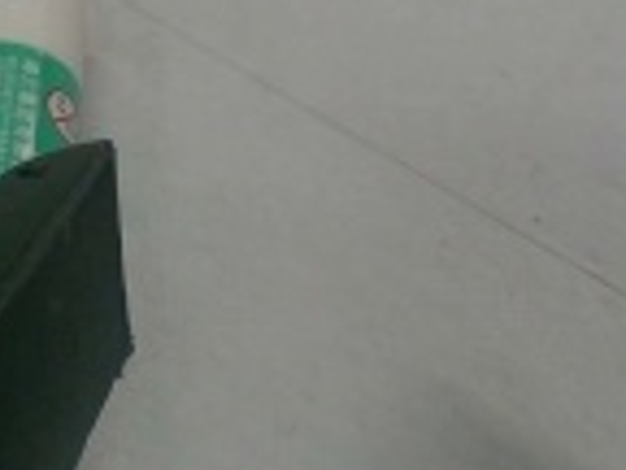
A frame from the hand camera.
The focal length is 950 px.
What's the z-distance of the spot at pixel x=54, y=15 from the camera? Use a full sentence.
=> From where the picture was taken, the spot at pixel x=54, y=15 is about 0.165 m away.
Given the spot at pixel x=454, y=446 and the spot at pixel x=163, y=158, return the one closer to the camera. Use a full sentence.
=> The nearer to the camera, of the spot at pixel x=454, y=446 and the spot at pixel x=163, y=158, is the spot at pixel x=454, y=446.
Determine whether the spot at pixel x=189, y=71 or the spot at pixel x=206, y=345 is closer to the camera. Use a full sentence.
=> Out of the spot at pixel x=189, y=71 and the spot at pixel x=206, y=345, closest to the camera is the spot at pixel x=206, y=345.
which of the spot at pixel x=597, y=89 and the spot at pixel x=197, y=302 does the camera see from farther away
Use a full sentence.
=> Depth comparison of the spot at pixel x=597, y=89 and the spot at pixel x=197, y=302: the farther is the spot at pixel x=597, y=89.
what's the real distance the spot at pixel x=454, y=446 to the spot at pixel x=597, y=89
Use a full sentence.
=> In the real scene, the spot at pixel x=454, y=446 and the spot at pixel x=597, y=89 are separated by 0.079 m, point to point.
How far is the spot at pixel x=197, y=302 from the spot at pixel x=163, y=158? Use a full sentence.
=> The estimated distance from the spot at pixel x=163, y=158 to the spot at pixel x=197, y=302 is 0.032 m.
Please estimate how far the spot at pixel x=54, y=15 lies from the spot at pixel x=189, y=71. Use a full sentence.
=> The spot at pixel x=54, y=15 and the spot at pixel x=189, y=71 sit about 0.031 m from each other.
